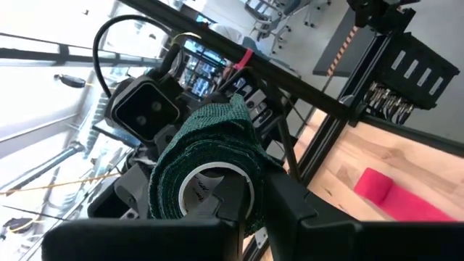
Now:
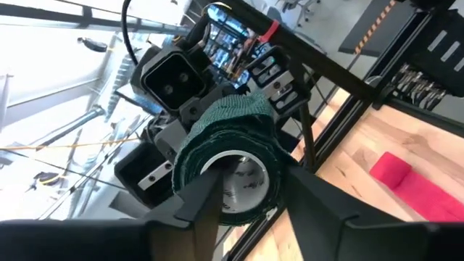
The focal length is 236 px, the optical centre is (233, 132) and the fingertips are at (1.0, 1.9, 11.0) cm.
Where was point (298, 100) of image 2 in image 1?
[274, 117]
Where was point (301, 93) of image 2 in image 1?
[276, 110]
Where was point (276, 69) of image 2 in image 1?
[248, 90]
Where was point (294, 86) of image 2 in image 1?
[268, 104]
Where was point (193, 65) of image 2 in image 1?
[165, 93]
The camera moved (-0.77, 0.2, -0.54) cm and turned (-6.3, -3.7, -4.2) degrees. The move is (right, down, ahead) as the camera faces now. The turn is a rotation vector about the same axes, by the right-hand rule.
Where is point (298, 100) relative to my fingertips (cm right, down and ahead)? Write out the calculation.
In image 1: (274, 117)
Lens distortion: small
Corrected for the turn = (274, 117) rotated by (6.3, 3.7, 4.2) degrees = (293, 94)
Shift in y = 94 - 100 = -6 px, too small to triangulate
Depth by eye ~ 21.6 cm
Right of the camera = (x - centre x) * depth / focal length = (298 - 233) * 21.6 / 236 = 5.9 cm
Down from the camera = (y - centre y) * depth / focal length = (100 - 132) * 21.6 / 236 = -2.9 cm
From the fingertips = (right, down, depth) - fingertips = (5.9, -2.9, 21.6) - (1.0, 1.9, 11.0) = (4.9, -4.8, 10.6) cm
Would the fingertips close on that exact spot? no
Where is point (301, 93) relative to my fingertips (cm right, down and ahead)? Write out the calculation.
In image 1: (276, 110)
Lens distortion: small
Corrected for the turn = (276, 110) rotated by (6.3, 3.7, 4.2) degrees = (295, 87)
Shift in x = 295 - 301 = -6 px, too small to triangulate
Depth by eye ~ 21.3 cm
Right of the camera = (x - centre x) * depth / focal length = (301 - 233) * 21.3 / 236 = 6.1 cm
Down from the camera = (y - centre y) * depth / focal length = (93 - 132) * 21.3 / 236 = -3.5 cm
From the fingertips = (right, down, depth) - fingertips = (6.1, -3.5, 21.3) - (1.0, 1.9, 11.0) = (5.1, -5.4, 10.3) cm
Would the fingertips close on that exact spot? no
